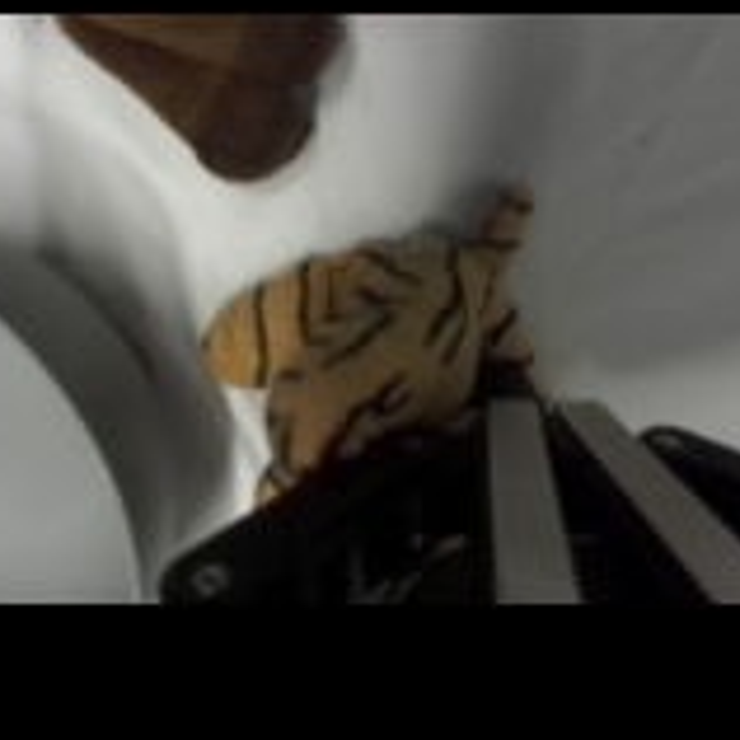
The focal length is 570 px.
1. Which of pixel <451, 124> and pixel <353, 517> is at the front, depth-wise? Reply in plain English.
Of pixel <451, 124> and pixel <353, 517>, the lower depth value goes to pixel <353, 517>.
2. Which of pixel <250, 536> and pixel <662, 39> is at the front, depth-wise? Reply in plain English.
Of pixel <250, 536> and pixel <662, 39>, the lower depth value goes to pixel <250, 536>.
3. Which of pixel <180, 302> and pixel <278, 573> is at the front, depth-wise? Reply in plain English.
Of pixel <180, 302> and pixel <278, 573>, the lower depth value goes to pixel <278, 573>.
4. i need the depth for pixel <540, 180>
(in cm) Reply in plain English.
In camera coordinates, pixel <540, 180> has a depth of 14.8 cm.
